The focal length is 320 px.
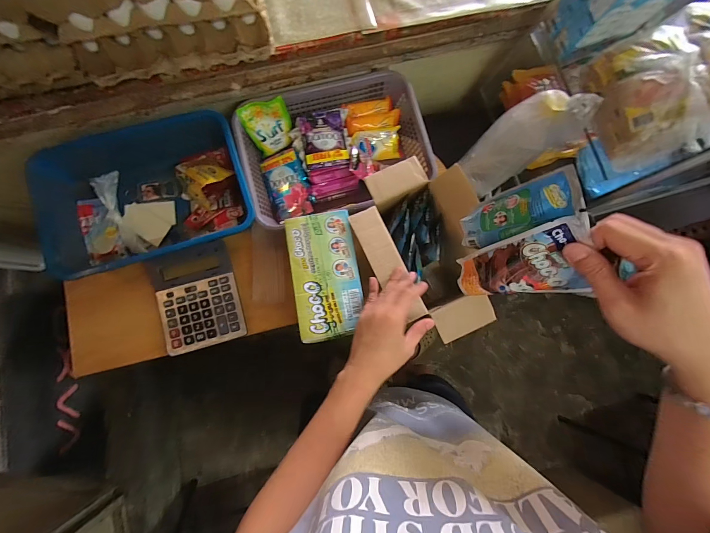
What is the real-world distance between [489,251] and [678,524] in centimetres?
27.5

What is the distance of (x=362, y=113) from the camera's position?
0.652m

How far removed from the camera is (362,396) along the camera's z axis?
397mm

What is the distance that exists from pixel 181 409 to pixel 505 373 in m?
1.318

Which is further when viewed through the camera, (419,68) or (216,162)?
(419,68)

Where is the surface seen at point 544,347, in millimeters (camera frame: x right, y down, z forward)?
(848, 361, 1413)

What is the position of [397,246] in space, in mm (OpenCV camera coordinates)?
(71, -34, 529)

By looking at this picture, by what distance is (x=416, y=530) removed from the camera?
0.832 ft

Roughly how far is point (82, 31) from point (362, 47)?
433 mm

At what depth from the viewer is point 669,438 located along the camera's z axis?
272 millimetres

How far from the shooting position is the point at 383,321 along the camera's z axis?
0.418 meters

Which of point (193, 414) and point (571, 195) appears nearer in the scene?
point (571, 195)

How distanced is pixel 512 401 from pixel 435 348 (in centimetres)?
39.8

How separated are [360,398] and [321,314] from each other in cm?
13.8

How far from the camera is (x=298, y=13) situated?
22.79 inches

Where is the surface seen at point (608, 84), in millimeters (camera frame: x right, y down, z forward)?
(388, -279, 484)

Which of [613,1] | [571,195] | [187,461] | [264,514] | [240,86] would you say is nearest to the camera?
[571,195]

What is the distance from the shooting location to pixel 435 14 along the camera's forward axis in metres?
0.585

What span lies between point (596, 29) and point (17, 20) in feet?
2.777

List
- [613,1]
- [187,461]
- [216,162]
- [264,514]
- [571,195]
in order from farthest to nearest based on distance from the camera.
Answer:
[187,461], [216,162], [613,1], [264,514], [571,195]

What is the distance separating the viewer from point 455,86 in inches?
32.50

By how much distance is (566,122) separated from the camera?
1.614ft
